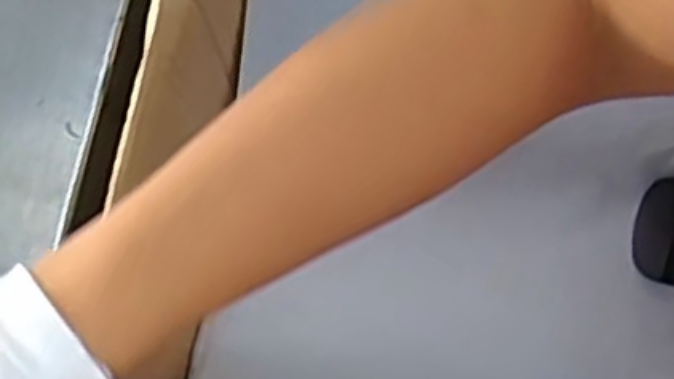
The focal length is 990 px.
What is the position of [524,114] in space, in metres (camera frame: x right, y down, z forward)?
(0.062, -0.025, 0.324)

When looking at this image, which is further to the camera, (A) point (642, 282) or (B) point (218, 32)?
(A) point (642, 282)

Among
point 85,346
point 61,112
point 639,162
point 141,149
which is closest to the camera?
point 85,346

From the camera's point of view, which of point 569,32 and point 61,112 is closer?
point 569,32

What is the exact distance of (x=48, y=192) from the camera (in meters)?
0.440

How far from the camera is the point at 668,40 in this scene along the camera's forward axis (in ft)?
1.003

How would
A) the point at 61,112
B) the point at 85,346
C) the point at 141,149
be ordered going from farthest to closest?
the point at 61,112, the point at 141,149, the point at 85,346

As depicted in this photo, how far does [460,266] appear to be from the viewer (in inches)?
22.41

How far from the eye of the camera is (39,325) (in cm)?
27.7

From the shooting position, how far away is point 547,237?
1.840 feet

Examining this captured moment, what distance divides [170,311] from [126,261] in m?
0.020

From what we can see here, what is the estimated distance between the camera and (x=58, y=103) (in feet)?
1.476

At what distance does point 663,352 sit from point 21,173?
0.346 metres

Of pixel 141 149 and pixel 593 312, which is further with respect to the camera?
pixel 593 312

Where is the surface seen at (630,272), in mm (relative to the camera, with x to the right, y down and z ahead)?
(165, 47, 551)

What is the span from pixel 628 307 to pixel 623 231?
0.043 meters

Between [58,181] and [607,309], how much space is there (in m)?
0.306

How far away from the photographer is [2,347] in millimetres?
272

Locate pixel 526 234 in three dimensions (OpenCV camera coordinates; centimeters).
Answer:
(10.8, 2.6, 56.2)

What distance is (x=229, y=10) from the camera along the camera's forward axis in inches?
19.18

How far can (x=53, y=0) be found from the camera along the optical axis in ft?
1.529

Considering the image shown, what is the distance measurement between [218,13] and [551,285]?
24.4 centimetres

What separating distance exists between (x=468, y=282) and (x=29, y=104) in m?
0.260
